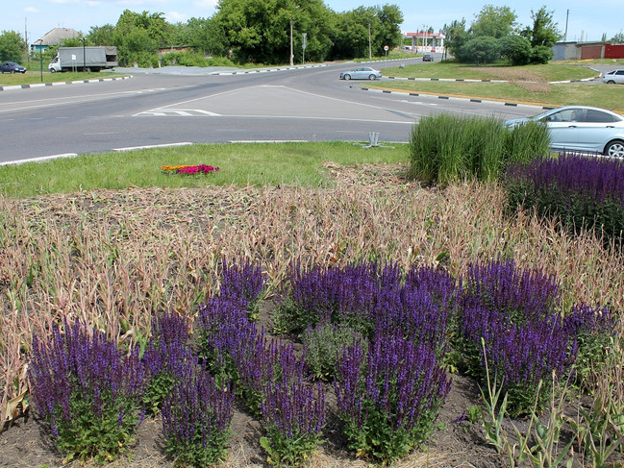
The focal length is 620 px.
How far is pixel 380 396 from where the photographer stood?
2.73m

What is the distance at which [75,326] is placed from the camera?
3.04 m

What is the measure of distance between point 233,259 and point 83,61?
5287 centimetres

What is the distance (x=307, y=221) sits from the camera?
5567mm

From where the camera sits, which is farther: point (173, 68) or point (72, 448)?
point (173, 68)

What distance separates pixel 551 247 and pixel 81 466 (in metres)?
3.75

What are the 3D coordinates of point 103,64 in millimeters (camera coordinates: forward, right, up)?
(53717, -18024, 14620)

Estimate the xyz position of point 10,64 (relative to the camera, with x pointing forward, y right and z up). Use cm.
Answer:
(5276, -2558, 1434)

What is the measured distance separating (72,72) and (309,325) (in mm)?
52867

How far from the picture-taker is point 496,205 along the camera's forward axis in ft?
20.1

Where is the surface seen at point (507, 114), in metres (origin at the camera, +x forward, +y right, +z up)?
(21.73, 6.87, 4.19)

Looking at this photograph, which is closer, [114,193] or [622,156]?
[114,193]

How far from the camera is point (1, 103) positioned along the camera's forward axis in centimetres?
2287

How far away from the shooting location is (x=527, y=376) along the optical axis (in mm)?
3005

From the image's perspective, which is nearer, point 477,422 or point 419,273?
point 477,422

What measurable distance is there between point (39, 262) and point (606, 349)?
3860 millimetres

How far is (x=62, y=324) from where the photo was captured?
139 inches

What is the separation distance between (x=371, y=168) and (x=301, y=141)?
349 centimetres

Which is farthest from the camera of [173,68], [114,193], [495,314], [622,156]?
[173,68]

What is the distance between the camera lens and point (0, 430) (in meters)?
2.88

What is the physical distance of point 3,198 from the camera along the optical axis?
5.69 metres

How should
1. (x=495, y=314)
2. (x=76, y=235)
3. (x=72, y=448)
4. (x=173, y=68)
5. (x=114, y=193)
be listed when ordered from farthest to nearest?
(x=173, y=68), (x=114, y=193), (x=76, y=235), (x=495, y=314), (x=72, y=448)

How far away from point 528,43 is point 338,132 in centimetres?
4116
